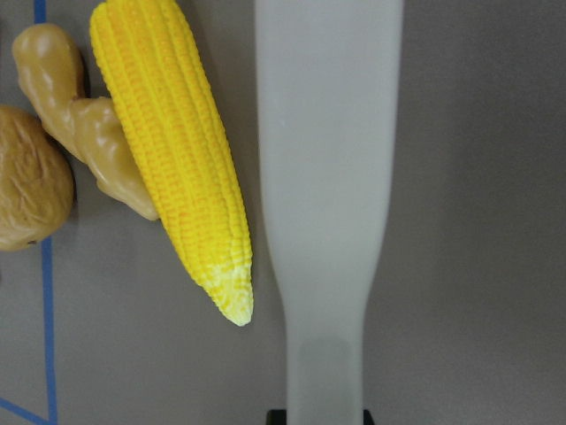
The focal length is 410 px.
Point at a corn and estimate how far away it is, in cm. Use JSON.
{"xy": [144, 46], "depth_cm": 20.0}
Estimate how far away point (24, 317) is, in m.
0.338
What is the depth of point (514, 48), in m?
0.177
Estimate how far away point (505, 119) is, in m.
0.185
